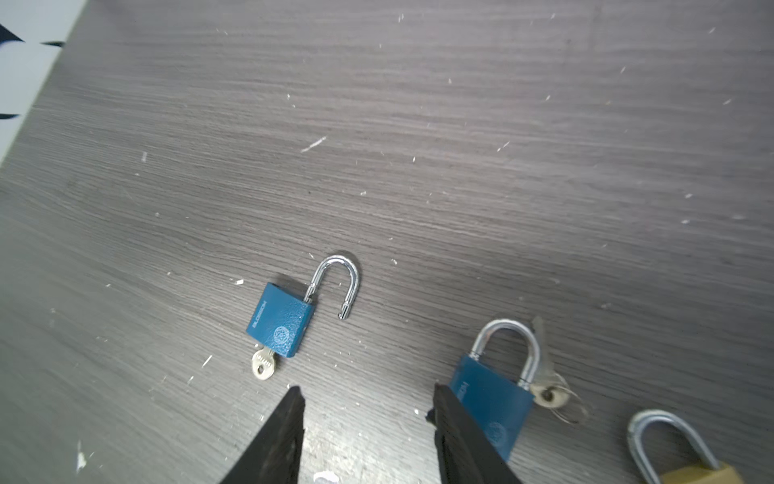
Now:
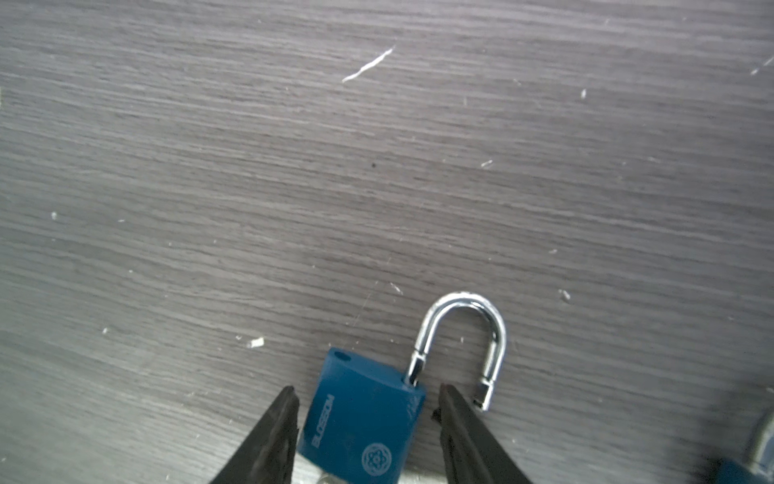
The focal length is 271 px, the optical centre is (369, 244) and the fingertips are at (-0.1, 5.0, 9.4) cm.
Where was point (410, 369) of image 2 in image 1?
[307, 293]
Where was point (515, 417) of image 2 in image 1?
[362, 328]
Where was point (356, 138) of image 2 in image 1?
[303, 179]
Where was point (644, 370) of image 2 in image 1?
[431, 305]
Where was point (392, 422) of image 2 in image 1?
[291, 317]
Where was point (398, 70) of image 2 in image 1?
[327, 147]
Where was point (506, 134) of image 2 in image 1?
[374, 178]
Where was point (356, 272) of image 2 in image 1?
[293, 246]
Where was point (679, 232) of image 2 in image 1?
[455, 231]
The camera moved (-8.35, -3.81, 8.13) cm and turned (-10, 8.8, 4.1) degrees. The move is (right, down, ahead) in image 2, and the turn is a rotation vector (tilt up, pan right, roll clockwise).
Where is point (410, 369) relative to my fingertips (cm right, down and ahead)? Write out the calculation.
Same point in image 1: (307, 293)
Lens distortion: small
Without the rotation = (307, 293) rotated by (10, -8.8, -4.1) degrees = (265, 252)
Disparity in x = 265 - 410 = -145 px
Pixels from centre = 265 - 369 = -104 px
Depth = (focal length * move right - pixels from centre * move ahead) / disparity = (271 * (-8.35) - (-104) * 8.13) / (-145) = (-2262.85 - (-845.52)) / (-145) = -1417.33 / (-145) = 9.8 cm
Right of the camera: about 1.5 cm
Down from the camera: about 4.2 cm
From the fingertips = (right, down, depth) - fingertips = (1.5, 4.2, 9.8) - (-0.1, 5.0, 9.4) = (1.6, -0.8, 0.4) cm
Between the fingers? maybe
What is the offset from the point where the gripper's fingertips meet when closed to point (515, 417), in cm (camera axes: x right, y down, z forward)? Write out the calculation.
Same point in image 1: (362, 328)
Lens distortion: small
Without the rotation = (362, 328) rotated by (10, -8.8, -4.1) degrees = (325, 281)
Disparity in x = 325 - 515 = -190 px
Pixels from centre = 325 - 369 = -44 px
Depth = (focal length * move right - pixels from centre * move ahead) / disparity = (271 * (-8.35) - (-44) * 8.13) / (-190) = (-2262.85 - (-357.72)) / (-190) = -1905.13 / (-190) = 10.0 cm
Right of the camera: about 5.4 cm
Down from the camera: about 6.0 cm
From the fingertips = (right, down, depth) - fingertips = (5.4, 6.0, 10.0) - (-0.1, 5.0, 9.4) = (5.5, 1.0, 0.6) cm
Between the fingers? no
